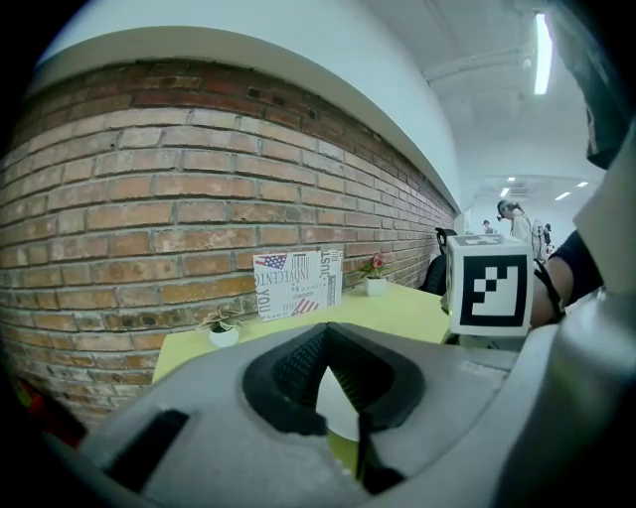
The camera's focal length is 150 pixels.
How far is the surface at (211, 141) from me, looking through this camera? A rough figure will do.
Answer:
10 in
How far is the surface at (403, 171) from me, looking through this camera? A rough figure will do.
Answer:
31 in
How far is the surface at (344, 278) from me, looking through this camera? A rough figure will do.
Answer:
22 in
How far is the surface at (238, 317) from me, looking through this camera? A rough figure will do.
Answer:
13 in
